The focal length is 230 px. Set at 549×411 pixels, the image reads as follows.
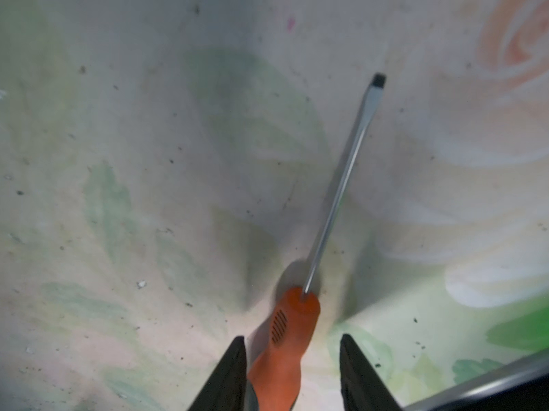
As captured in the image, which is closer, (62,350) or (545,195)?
(545,195)

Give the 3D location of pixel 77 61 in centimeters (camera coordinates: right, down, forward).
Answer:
(-5.8, -4.0, 7.4)

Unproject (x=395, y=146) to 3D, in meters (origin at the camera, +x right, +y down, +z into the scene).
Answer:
(0.036, -0.016, 0.066)

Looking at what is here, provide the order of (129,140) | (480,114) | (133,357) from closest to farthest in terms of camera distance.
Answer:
(480,114) → (129,140) → (133,357)

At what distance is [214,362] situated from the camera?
12.7cm

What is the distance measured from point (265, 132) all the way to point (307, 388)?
13.0 cm

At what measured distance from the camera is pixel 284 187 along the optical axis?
0.078 meters

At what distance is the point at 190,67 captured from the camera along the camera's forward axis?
0.223 ft

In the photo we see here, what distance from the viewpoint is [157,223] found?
9.4 centimetres

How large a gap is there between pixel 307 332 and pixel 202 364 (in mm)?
78

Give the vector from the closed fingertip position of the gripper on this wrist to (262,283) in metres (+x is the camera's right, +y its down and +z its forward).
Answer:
(-0.010, -0.022, 0.005)

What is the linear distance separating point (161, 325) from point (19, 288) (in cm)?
7.7

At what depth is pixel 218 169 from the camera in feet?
0.261

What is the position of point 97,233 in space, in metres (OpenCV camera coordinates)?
(-0.074, 0.011, 0.102)

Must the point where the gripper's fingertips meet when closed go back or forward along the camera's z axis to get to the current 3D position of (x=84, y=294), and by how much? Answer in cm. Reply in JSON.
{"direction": "forward", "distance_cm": 2.8}

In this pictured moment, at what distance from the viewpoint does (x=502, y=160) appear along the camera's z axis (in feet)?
0.203

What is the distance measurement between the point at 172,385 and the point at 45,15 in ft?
0.565

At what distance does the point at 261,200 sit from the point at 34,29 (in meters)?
0.079

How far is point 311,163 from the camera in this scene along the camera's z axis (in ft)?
0.239

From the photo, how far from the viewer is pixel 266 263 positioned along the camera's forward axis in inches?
3.64

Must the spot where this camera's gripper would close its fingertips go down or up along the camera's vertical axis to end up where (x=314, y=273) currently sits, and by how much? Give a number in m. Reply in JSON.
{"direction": "up", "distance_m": 0.029}

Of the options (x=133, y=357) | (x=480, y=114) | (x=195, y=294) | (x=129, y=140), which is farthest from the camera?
(x=133, y=357)

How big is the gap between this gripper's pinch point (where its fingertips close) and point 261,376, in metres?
0.016

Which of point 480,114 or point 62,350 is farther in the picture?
point 62,350

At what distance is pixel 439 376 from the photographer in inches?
4.03

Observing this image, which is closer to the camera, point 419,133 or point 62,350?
point 419,133

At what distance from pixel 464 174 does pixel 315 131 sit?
0.046 m
